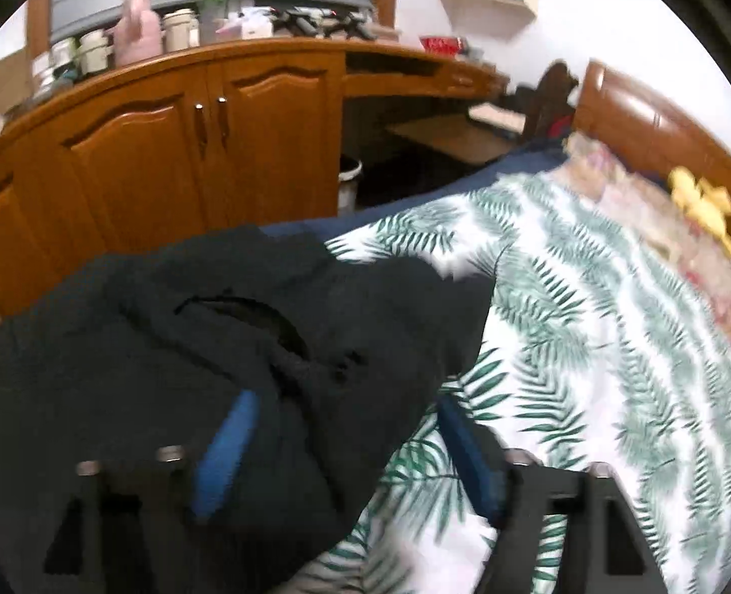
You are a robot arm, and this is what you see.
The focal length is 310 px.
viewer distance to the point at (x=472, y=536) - 13.9 cm.
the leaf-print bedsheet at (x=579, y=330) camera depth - 26.8 cm.
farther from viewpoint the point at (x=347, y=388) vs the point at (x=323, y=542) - The point at (x=347, y=388).
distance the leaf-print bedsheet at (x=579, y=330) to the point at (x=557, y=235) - 20.8 cm.
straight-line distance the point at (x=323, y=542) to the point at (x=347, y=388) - 8.7 cm.
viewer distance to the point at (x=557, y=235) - 41.2 cm.
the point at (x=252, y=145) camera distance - 64.4 cm.
